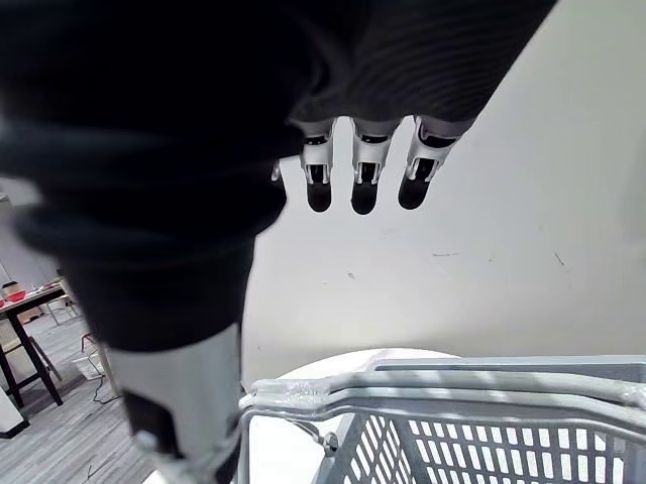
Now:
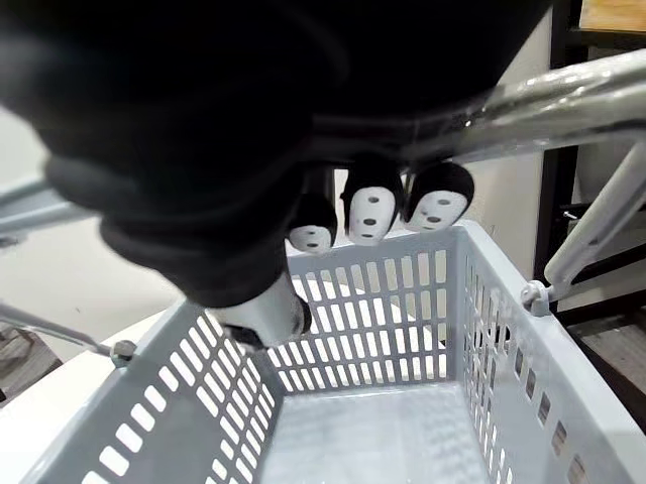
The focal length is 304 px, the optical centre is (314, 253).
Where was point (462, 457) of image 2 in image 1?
out of view
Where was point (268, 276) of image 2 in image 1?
on the gripper
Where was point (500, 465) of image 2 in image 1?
out of view
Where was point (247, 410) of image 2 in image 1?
out of view
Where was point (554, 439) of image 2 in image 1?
out of view
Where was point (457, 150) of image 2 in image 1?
moved
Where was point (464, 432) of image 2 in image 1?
out of view
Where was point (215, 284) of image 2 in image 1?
on the gripper
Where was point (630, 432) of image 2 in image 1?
out of view
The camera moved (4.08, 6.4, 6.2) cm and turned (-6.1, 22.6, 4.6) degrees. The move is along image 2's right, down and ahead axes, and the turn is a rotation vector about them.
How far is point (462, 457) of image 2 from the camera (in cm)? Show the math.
Same point in image 1: out of view, so can't triangulate
Depth ≈ 26.5 cm
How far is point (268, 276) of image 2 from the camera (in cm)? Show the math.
Same point in image 1: it moves with the camera, so can't triangulate
Depth ≈ 8.2 cm
